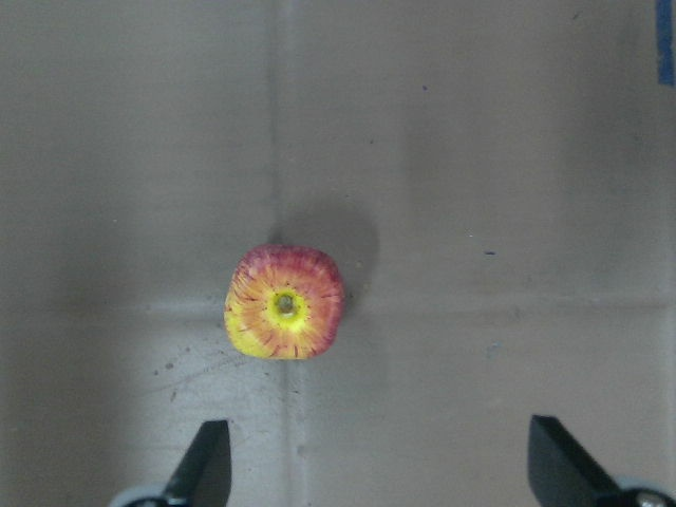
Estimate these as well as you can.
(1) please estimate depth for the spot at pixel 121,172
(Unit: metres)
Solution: About 0.319 m
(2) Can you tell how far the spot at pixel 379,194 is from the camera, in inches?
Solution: About 12.2 in
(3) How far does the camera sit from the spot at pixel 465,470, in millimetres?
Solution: About 311 mm
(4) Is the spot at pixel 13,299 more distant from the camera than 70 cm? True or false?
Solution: False
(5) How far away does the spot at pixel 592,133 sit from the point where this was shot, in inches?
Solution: About 12.0 in
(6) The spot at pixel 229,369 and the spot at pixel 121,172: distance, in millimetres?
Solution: About 146 mm
